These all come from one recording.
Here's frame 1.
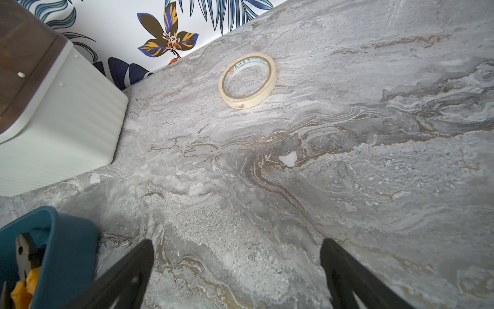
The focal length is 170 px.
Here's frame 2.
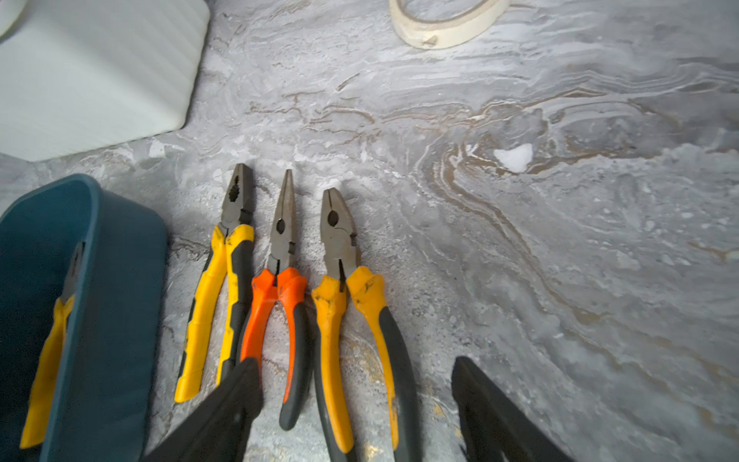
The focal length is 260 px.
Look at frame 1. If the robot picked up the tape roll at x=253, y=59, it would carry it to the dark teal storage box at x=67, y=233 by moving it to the left in the frame.
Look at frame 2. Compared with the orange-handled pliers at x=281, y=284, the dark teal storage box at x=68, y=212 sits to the left in the photo.
